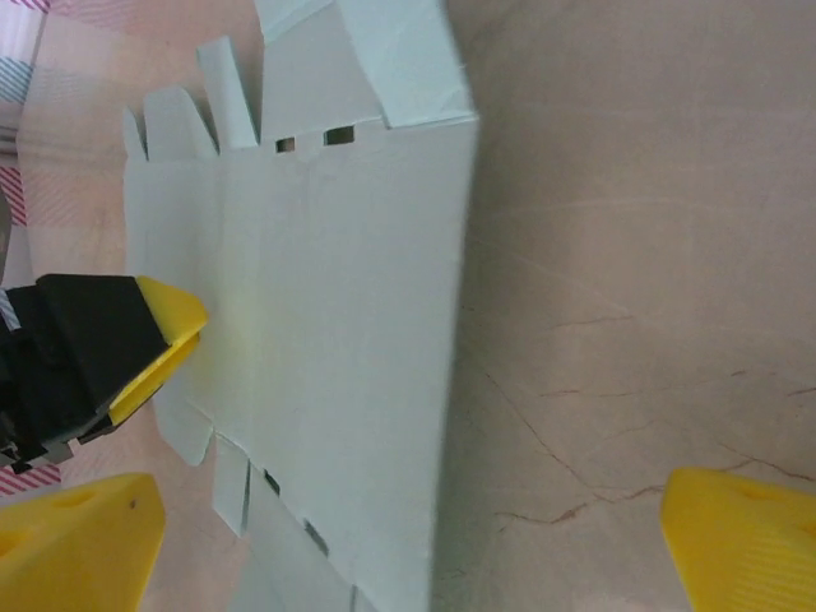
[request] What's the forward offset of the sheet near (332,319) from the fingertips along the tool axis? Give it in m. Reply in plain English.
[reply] The along-axis distance from the fingertips to the sheet near (332,319) works out to 0.090 m.
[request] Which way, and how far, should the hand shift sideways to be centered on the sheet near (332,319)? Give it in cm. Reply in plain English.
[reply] The lateral shift required before the jaws line up with the sheet near (332,319) is 2.7 cm to the left.
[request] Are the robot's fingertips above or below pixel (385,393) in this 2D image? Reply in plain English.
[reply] The robot's fingertips appear below pixel (385,393) in the 2D image.
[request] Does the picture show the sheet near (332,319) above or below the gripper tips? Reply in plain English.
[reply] In the picture, the sheet near (332,319) is above the gripper tips.
